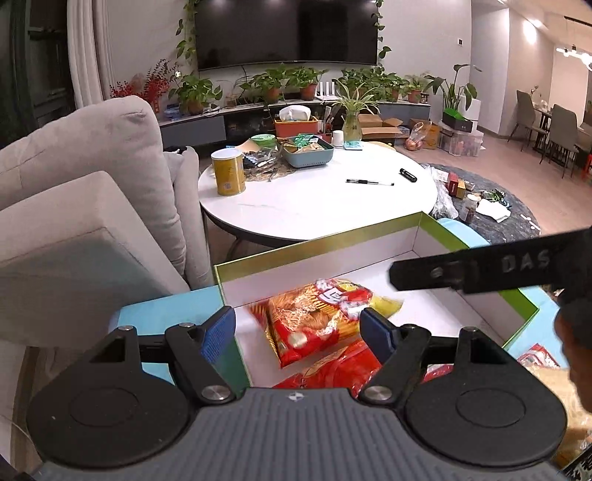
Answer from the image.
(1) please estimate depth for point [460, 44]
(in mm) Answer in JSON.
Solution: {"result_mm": 2183}
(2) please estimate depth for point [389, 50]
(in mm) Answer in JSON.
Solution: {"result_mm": 2039}
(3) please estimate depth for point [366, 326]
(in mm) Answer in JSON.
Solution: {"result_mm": 133}
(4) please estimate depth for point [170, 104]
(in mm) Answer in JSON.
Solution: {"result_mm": 1850}
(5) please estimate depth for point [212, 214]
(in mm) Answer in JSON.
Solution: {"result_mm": 682}
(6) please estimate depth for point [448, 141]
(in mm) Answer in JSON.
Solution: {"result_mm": 2253}
